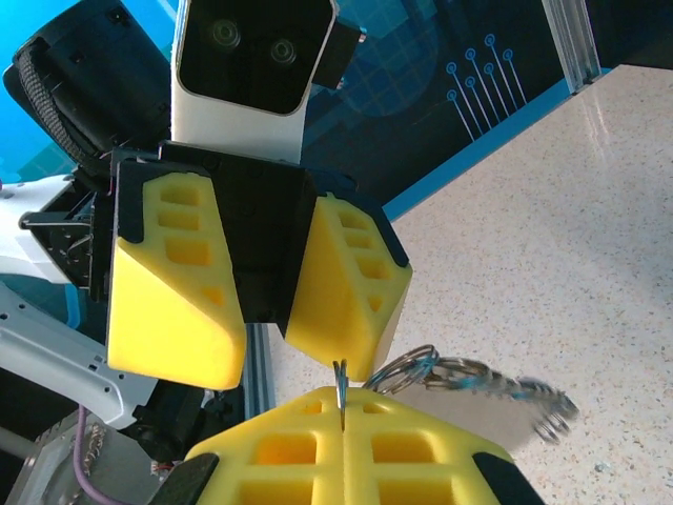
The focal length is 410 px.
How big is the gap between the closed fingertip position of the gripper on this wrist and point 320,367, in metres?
0.471

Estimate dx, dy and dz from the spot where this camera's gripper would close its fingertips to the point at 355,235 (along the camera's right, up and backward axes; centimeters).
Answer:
(0.4, 4.2, -4.0)

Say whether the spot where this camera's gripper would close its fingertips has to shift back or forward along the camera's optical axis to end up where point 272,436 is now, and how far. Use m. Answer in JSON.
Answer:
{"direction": "back", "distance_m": 0.022}

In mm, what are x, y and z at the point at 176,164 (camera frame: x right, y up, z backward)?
(-52, 29, -130)

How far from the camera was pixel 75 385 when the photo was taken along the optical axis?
0.405 m

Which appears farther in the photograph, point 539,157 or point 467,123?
point 467,123

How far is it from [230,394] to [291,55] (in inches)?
21.67

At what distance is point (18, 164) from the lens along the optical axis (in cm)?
61.1

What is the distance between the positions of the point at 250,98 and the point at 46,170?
2.100 ft

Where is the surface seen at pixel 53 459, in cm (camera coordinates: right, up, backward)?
(-55.1, -39.2, -78.7)

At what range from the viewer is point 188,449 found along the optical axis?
18.26 inches

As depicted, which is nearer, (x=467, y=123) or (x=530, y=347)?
(x=530, y=347)

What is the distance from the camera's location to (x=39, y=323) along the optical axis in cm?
39.8

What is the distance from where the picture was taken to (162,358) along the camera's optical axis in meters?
0.092

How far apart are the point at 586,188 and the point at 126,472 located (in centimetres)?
76.8

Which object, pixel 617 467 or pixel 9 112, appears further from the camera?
pixel 9 112

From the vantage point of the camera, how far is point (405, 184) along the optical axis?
75.7 cm

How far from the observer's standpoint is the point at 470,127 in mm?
730

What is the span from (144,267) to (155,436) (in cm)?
42.3

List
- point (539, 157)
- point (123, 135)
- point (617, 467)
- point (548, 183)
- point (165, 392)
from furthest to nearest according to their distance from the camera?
point (539, 157) > point (548, 183) > point (165, 392) > point (617, 467) > point (123, 135)

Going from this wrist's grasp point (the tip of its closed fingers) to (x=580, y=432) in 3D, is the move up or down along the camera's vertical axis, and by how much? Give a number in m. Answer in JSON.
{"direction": "down", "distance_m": 0.107}

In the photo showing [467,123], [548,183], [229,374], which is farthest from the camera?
[467,123]

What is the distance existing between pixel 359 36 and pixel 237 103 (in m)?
0.048

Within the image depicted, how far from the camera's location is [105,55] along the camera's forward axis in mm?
181

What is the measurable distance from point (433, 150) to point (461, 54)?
0.160 metres

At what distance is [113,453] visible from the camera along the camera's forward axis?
0.686 meters

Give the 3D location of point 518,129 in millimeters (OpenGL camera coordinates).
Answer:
(304, 213, -686)
